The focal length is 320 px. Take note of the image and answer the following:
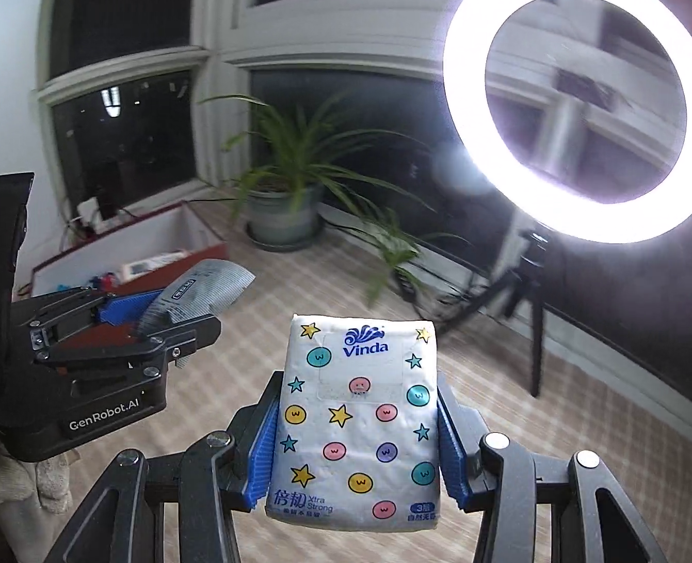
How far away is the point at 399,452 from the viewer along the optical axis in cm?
8.4

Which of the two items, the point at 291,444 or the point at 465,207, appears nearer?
the point at 291,444

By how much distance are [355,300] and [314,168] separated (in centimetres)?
22.6

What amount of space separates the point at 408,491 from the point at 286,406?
0.151 ft

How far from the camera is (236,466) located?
6.7 cm

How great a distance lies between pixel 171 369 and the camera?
0.34m

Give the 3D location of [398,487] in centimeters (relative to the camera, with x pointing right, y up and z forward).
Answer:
(1.5, -5.9, 7.8)

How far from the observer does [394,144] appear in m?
0.49

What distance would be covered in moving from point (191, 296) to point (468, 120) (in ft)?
0.87

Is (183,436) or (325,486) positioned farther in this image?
(183,436)

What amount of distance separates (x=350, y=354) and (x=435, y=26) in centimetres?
41.7

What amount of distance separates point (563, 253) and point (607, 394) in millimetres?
226

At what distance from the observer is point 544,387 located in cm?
35.1

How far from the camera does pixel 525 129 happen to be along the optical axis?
1.122 ft

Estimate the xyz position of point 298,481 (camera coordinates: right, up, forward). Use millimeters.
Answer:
(-15, -58, 79)

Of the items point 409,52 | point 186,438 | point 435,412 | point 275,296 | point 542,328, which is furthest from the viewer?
point 275,296

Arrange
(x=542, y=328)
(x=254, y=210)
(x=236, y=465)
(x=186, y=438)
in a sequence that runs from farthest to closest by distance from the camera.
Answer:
(x=254, y=210) → (x=542, y=328) → (x=186, y=438) → (x=236, y=465)

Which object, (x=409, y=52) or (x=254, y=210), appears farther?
(x=254, y=210)

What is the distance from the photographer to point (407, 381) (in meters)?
0.10

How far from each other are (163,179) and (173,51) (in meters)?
0.33

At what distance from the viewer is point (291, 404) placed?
3.69 inches

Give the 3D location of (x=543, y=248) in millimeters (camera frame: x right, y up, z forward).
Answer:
(198, 36, 277)

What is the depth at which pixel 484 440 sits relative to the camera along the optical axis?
72 mm
